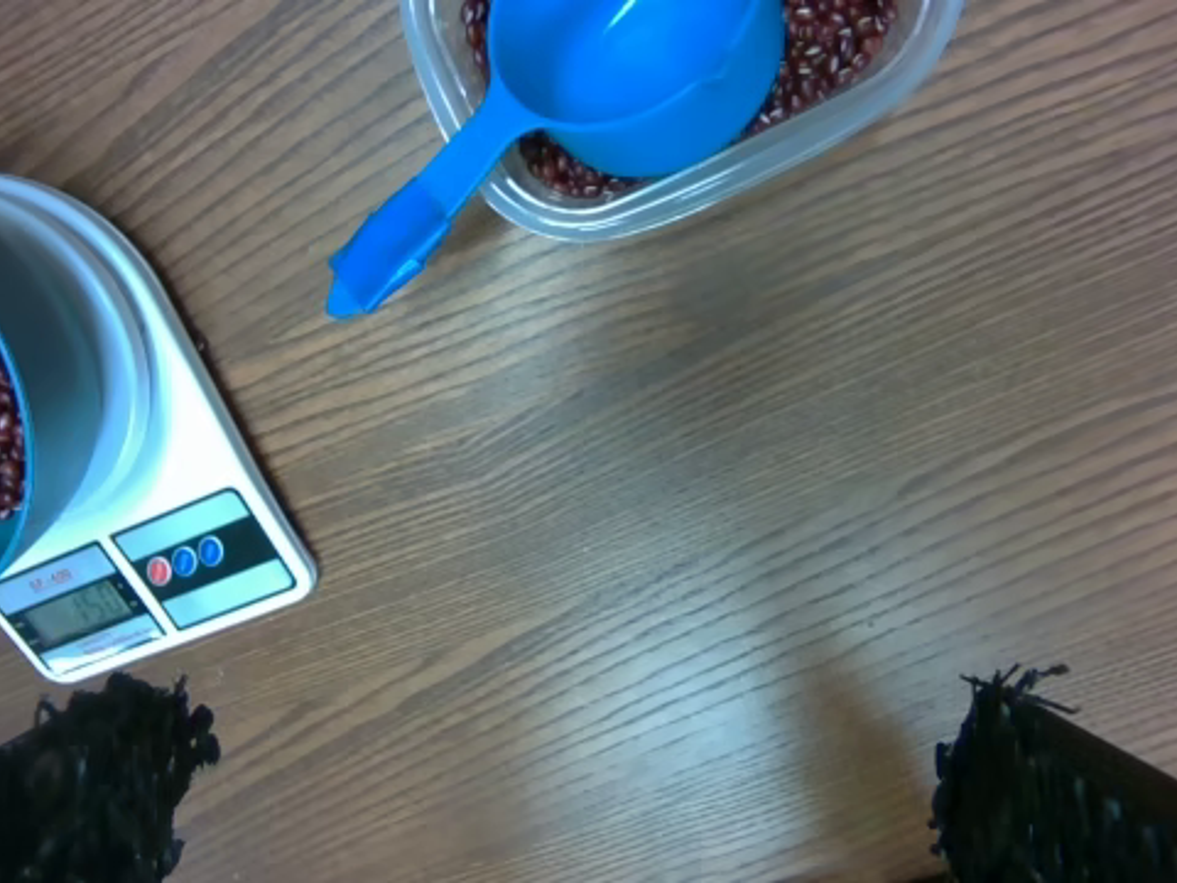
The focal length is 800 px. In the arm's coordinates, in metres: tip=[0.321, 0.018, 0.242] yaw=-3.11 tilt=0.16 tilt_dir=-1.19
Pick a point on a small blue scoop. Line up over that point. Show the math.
Small blue scoop: at (636, 74)
Going straight down, the gripper lands at: (613, 359)
Gap right in the picture ≈ 0.006 m
Gap up in the picture ≈ 0.099 m
Picture right, in the arm's axes = (cos(yaw), sin(yaw)) = (cos(-3.11), sin(-3.11)) = (-1.000, -0.032)
Picture up, in the arm's axes = (-sin(yaw), cos(yaw)) = (0.032, -1.000)
Move = gap right × picture right + gap up × picture up = 0.006 × (-1.000, -0.032) + 0.099 × (0.032, -1.000) = (-0.003, -0.099) m
New position = tip + move = (0.321, 0.018) + (-0.003, -0.099) = (0.318, -0.081) m
Distance to move = √((-0.003)² + (-0.099)²) = 0.099 m
Lined up before the move (within 0.02 m)? 0.099 ≥ 0.02, so no
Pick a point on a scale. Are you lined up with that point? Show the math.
Scale: at (172, 555)
Going straight down, the gripper lands at: (613, 359)
Gap right in the picture ≈ -0.195 m
Gap up in the picture ≈ -0.089 m
Picture right, in the arm's axes = (cos(yaw), sin(yaw)) = (cos(-3.11), sin(-3.11)) = (-1.000, -0.032)
Picture up, in the arm's axes = (-sin(yaw), cos(yaw)) = (0.032, -1.000)
Move = gap right × picture right + gap up × picture up = -0.195 × (-1.000, -0.032) + (-0.089) × (0.032, -1.000) = (0.192, 0.095) m
New position = tip + move = (0.321, 0.018) + (0.192, 0.095) = (0.513, 0.113) m
Distance to move = √(0.192² + 0.095²) = 0.214 m
Lined up (within 0.02 m)? 0.214 ≥ 0.02, so no
